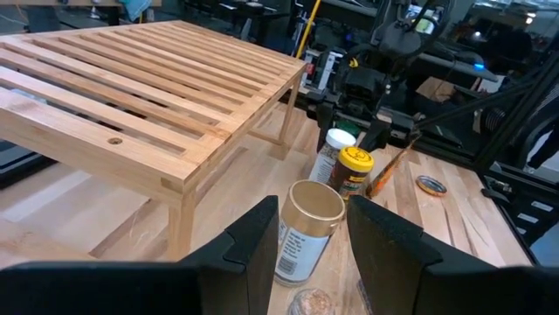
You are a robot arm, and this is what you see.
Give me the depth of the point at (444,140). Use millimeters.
744 mm.
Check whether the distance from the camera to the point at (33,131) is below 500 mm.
Yes.
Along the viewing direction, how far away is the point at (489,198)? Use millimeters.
588 mm.
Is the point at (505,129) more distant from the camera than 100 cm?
No.
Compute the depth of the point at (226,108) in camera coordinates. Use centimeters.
26.9 cm.
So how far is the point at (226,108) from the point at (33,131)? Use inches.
5.7 in.
